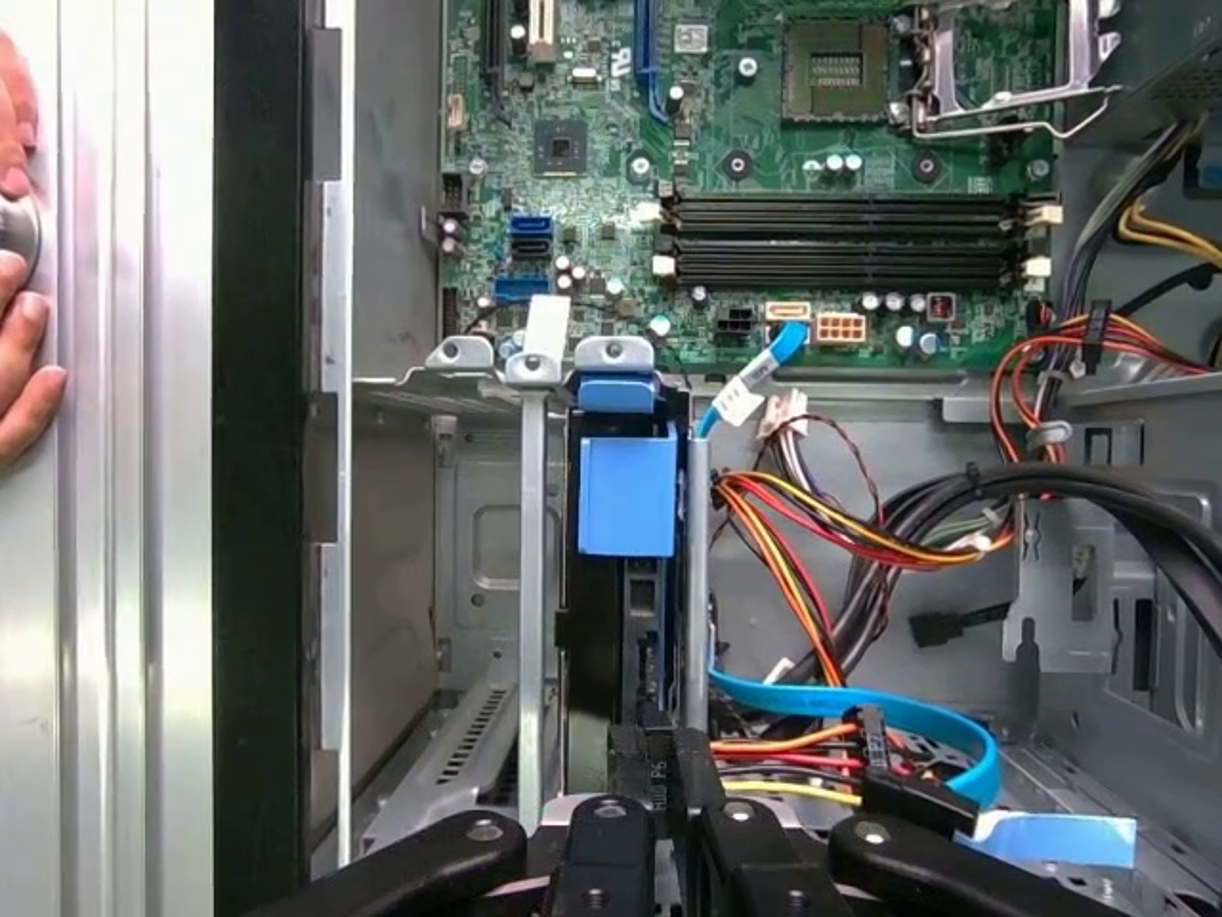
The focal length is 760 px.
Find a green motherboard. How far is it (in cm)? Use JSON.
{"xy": [575, 138], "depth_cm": 30.2}
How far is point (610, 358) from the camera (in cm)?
16.3
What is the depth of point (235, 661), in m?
0.154
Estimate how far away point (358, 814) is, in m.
0.199
